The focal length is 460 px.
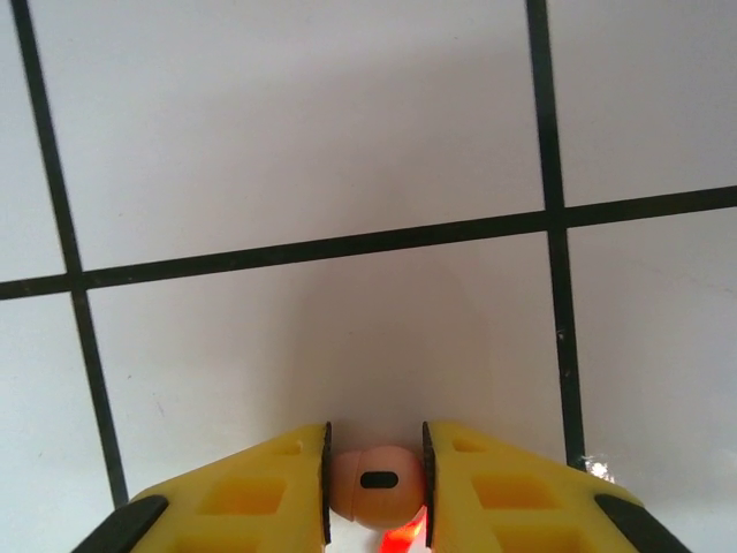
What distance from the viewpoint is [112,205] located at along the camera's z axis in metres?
0.094

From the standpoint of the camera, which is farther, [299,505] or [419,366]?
[419,366]

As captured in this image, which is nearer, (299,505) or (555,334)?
(299,505)

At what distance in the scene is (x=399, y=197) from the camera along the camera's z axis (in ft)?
0.294

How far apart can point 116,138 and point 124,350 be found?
1.75 inches

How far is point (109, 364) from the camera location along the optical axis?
0.098 metres

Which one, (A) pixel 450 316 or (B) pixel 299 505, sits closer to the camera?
(B) pixel 299 505

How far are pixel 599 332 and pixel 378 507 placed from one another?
0.180 feet

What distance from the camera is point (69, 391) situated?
0.099m

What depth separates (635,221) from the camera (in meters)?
0.087

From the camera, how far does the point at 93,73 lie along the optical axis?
0.298 feet

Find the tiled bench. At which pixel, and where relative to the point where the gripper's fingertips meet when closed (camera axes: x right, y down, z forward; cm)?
(347, 138), offset (-0.6, -6.2, -0.4)

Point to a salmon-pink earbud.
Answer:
[370, 484]

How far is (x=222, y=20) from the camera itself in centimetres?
8.8

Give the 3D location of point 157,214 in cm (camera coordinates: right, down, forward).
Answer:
(-4.3, -1.4, 9.3)

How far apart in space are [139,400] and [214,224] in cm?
4.2

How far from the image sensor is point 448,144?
88 millimetres

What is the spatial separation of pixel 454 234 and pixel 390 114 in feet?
0.086

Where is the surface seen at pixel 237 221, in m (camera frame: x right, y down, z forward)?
(-0.027, -0.012, 0.092)
